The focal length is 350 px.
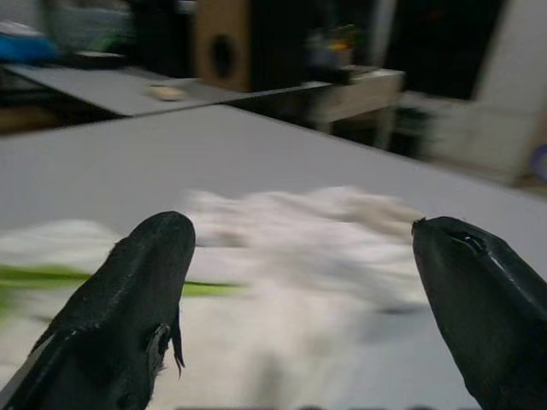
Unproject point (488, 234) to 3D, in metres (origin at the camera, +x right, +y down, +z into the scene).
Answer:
(0.049, 0.006, 0.077)

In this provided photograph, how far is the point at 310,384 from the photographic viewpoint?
0.672 ft

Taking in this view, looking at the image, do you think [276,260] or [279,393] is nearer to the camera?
[279,393]

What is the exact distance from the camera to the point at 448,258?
0.082 metres

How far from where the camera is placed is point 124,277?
2.57 inches

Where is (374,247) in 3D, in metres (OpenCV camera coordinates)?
(0.100, 0.039, 0.342)

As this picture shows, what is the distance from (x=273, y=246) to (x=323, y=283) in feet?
0.188

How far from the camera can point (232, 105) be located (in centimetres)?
88.3

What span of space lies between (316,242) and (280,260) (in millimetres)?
78

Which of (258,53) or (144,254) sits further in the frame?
(258,53)

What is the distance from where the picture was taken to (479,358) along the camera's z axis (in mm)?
71

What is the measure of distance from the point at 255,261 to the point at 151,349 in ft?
0.670

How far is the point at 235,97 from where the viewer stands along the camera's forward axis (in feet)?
2.949

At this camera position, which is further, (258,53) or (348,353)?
(258,53)

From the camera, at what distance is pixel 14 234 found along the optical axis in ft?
1.029

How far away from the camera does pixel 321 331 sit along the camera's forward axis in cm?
23.1

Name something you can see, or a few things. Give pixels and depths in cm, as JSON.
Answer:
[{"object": "white garment", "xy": [299, 257], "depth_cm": 28.6}]
